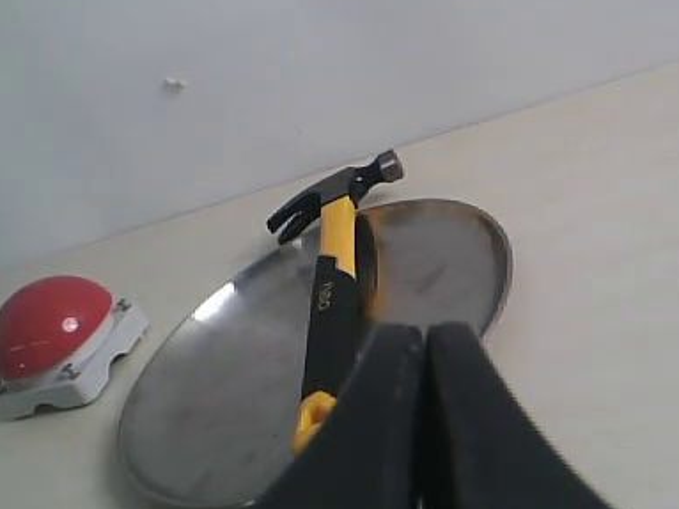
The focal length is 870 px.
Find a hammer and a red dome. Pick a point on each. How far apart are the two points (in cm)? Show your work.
Hammer: pixel (334, 197), depth ≈ 62.5 cm
Red dome: pixel (54, 313), depth ≈ 58.8 cm
Difference across the image ≈ 19.8 cm
Depth difference = 62.5 − 58.8 = 3.7 cm
Distance = √(difference across the image² + depth difference²) = √(19.8² + 3.7²) = 20.1 cm
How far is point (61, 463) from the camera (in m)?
0.56
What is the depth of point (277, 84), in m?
0.75
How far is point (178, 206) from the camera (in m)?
0.84
